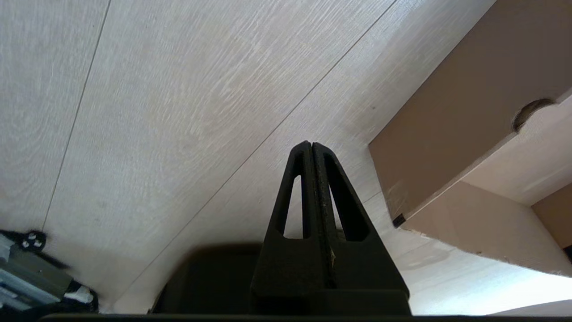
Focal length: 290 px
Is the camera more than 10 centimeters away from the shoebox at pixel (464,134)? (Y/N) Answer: Y
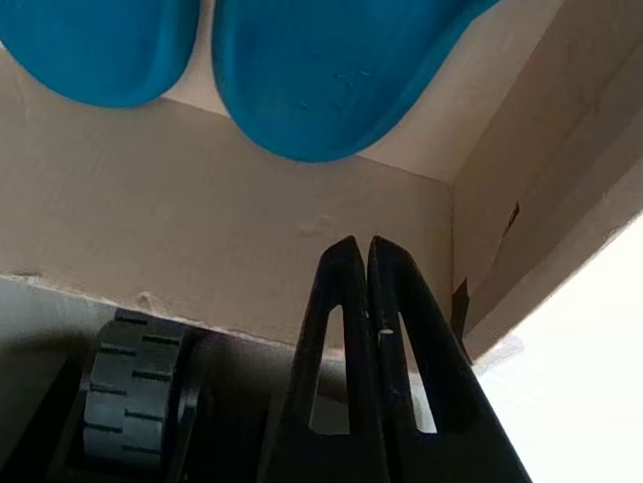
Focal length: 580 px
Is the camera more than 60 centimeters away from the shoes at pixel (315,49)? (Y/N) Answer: N
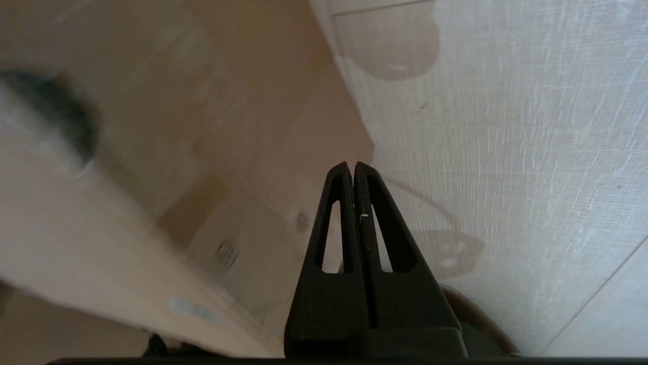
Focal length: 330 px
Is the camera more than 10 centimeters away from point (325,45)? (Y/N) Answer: Y
